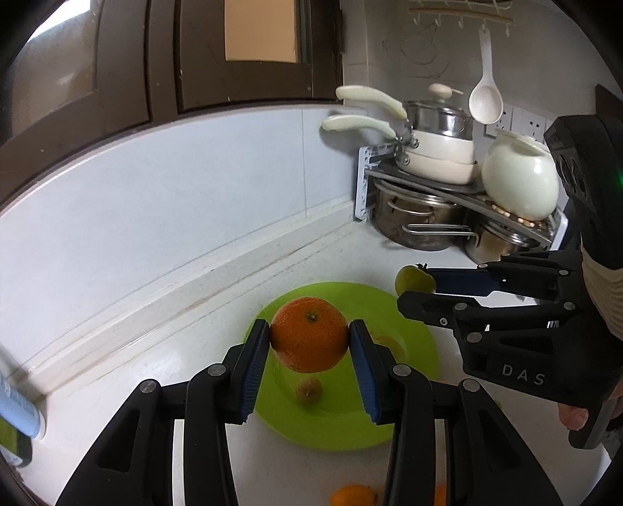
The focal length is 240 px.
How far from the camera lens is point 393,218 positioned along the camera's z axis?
424mm

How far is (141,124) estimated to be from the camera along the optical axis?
22.6 cm

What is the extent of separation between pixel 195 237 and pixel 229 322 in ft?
0.413

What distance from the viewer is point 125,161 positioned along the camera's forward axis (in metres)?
0.190

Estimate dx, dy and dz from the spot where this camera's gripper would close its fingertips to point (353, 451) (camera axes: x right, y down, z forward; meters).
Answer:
(0.042, 0.141, 0.040)

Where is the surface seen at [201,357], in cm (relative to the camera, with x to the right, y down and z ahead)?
(-13.3, 11.6, 25.8)

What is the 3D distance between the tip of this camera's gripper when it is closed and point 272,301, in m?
0.183

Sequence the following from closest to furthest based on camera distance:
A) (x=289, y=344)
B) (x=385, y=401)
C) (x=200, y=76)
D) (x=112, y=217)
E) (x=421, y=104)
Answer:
(x=385, y=401) < (x=289, y=344) < (x=112, y=217) < (x=200, y=76) < (x=421, y=104)

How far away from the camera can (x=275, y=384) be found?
222 mm

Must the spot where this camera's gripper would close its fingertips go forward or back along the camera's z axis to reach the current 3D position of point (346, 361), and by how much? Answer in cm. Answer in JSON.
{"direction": "forward", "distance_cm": 12.0}

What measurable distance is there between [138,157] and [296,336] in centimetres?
26.1

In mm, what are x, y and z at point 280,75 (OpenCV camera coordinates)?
(-50, -337, 328)

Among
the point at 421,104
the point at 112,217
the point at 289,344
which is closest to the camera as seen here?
the point at 289,344

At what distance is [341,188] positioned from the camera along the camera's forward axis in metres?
0.475

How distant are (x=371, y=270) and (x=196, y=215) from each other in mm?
282

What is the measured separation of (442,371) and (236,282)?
321 mm

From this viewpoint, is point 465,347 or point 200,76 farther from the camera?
point 200,76

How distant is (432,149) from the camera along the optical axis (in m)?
0.338

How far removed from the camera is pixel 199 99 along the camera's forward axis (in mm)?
264

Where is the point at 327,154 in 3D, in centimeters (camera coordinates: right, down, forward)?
(3.3, -20.1, 40.8)

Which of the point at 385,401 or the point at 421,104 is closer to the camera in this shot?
the point at 385,401

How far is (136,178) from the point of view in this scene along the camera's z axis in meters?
0.211

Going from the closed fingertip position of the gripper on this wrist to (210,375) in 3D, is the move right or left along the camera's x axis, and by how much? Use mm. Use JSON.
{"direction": "left", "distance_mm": 33}

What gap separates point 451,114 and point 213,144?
386 millimetres

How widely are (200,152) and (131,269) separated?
175 millimetres

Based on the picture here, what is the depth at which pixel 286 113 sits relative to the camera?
1.019 feet
